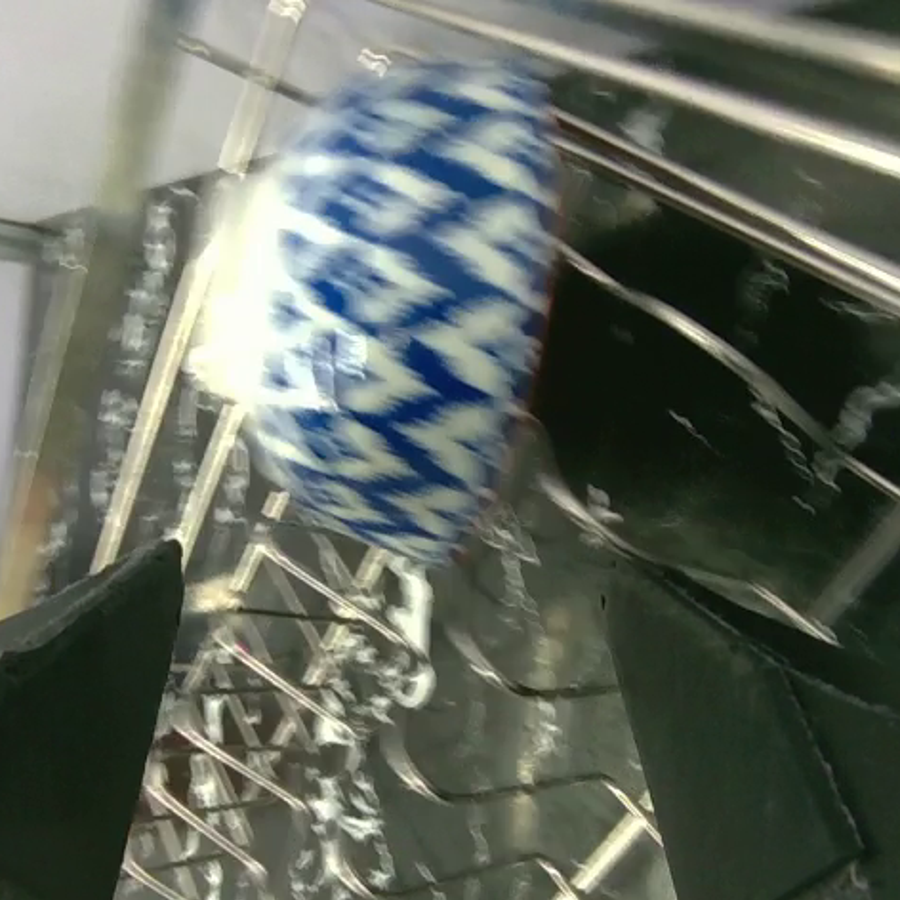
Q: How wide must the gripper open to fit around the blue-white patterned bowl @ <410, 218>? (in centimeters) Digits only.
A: 4.9
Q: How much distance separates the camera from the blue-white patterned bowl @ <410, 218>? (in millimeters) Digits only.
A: 125
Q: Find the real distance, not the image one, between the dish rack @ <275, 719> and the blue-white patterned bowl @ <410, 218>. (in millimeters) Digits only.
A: 264
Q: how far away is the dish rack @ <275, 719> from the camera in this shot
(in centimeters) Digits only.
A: 33.2
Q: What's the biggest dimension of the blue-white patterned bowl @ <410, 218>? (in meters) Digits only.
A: 0.093
